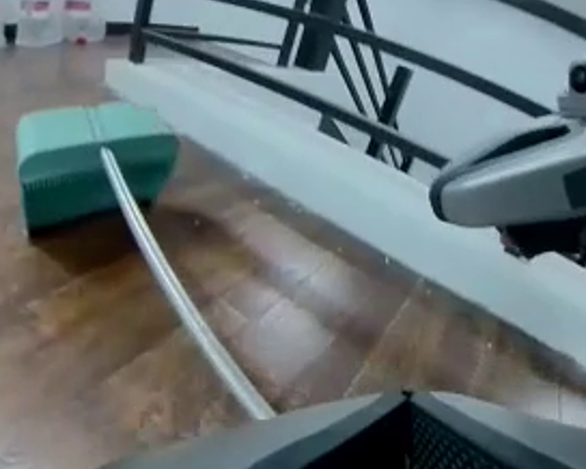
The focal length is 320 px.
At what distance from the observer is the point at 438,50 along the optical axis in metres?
4.38

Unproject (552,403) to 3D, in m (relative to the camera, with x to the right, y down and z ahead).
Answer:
(0.417, 0.295, 0.387)

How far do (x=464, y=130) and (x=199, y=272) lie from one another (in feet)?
16.21

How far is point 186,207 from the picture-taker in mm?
686

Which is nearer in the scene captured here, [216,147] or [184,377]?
[184,377]

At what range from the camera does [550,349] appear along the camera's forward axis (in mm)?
492

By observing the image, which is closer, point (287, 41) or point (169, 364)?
point (169, 364)

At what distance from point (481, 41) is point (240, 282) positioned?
5353 mm

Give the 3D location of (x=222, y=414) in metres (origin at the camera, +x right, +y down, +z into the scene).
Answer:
(-0.087, 0.197, 0.347)

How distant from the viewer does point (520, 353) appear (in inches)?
18.92

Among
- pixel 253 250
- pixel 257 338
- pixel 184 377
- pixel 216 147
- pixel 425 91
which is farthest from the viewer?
pixel 425 91

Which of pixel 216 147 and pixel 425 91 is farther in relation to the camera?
pixel 425 91

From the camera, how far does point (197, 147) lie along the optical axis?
921mm

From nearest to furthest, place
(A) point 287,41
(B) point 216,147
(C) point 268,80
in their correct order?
(C) point 268,80, (B) point 216,147, (A) point 287,41

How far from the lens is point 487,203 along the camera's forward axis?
0.12 meters

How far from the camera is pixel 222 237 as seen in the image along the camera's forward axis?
0.63 m

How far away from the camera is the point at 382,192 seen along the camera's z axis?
0.70 meters

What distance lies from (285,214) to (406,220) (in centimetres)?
26.8

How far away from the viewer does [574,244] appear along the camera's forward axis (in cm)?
14.7

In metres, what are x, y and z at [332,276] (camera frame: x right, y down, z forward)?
(0.072, 0.078, 0.602)

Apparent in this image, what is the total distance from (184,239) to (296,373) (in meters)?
0.32

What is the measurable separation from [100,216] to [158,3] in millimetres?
2539

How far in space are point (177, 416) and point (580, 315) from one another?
0.70 metres
